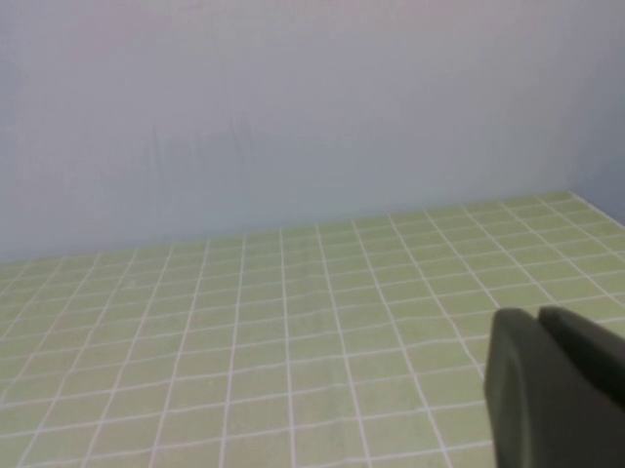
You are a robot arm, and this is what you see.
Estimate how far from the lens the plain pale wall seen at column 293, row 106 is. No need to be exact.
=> around 752 mm
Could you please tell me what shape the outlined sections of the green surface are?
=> Four-sided, like tiles
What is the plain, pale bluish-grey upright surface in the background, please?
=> A wall
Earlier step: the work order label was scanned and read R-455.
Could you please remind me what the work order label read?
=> R-455
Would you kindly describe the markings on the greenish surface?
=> It has thin, pale lines crossing to form a grid.
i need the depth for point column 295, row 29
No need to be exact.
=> around 712 mm
